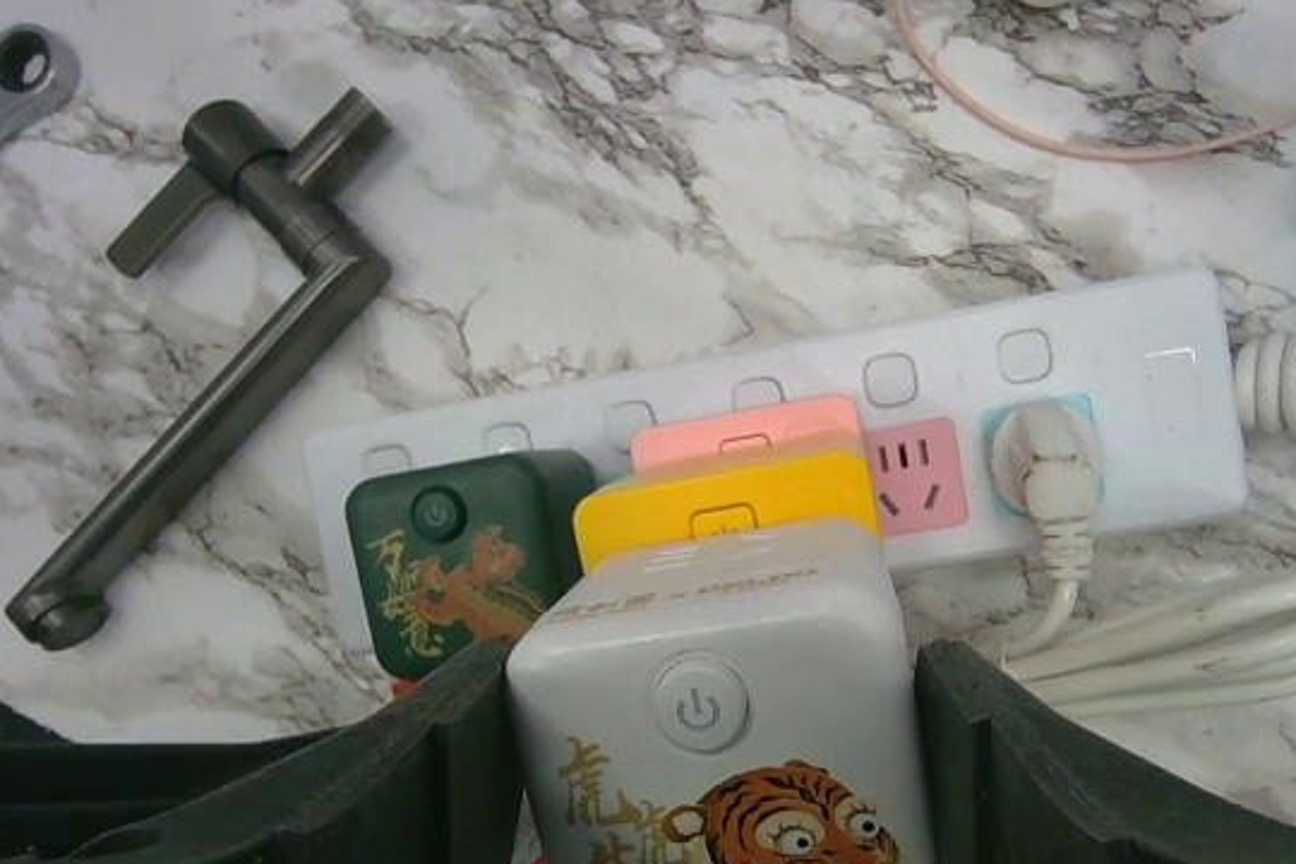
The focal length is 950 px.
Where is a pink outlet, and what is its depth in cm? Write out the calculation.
Position in the image: (918, 469)
Edge pixels: (908, 425), (925, 530)
Size in pixels = √((925 − 908)² + (530 − 425)²) = 106 px
Real size ≈ 3.3 cm
Depth = focal length × real size ÷ size in pixels = 950 × 3.3 ÷ 106 = 29.6 cm
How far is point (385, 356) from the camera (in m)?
0.36
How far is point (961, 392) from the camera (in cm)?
29.2
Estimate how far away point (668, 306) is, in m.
0.34
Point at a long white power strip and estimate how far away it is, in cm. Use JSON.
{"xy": [1131, 354], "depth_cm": 28.6}
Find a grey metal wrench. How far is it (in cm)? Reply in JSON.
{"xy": [37, 54], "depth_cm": 38.4}
